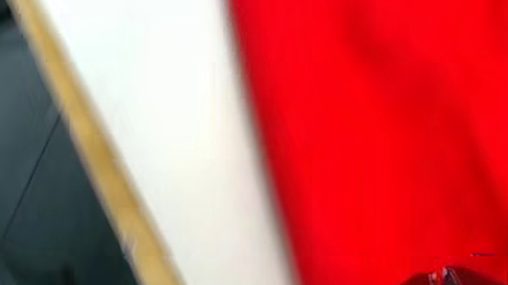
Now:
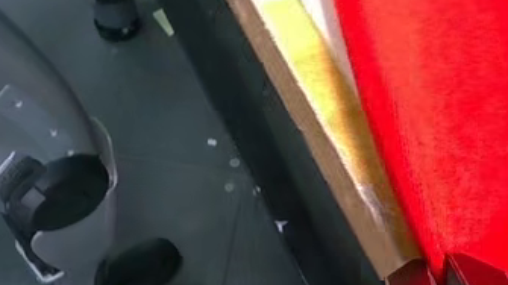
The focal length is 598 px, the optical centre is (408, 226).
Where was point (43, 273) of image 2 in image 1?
out of view
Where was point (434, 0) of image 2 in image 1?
out of view
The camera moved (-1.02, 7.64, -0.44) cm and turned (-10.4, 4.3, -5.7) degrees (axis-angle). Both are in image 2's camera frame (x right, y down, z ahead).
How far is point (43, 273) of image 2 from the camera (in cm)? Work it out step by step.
Same point in image 1: out of view, so can't triangulate
Depth by eye ≈ 57.6 cm
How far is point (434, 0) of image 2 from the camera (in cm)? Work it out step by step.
Same point in image 1: out of view, so can't triangulate
Depth by eye ≈ 12.6 cm
